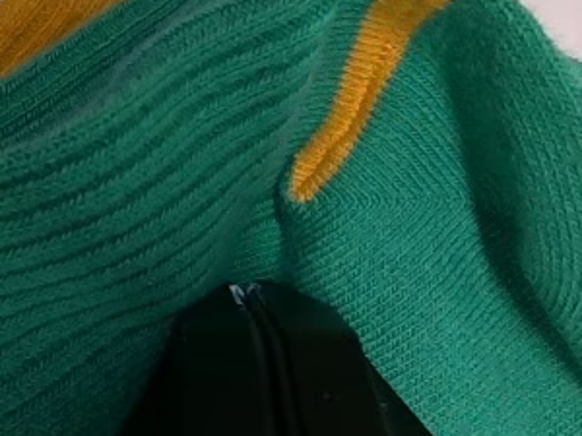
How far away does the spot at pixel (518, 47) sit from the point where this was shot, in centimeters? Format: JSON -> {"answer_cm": 9.2}
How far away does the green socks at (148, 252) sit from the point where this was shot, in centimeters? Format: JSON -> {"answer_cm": 8.1}
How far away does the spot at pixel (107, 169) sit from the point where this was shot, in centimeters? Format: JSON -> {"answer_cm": 7.4}
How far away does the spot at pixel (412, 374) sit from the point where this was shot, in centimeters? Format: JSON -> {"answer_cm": 10.1}
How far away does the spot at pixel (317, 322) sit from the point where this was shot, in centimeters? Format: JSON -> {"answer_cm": 8.1}
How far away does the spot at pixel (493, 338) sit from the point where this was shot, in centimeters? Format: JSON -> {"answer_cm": 10.5}
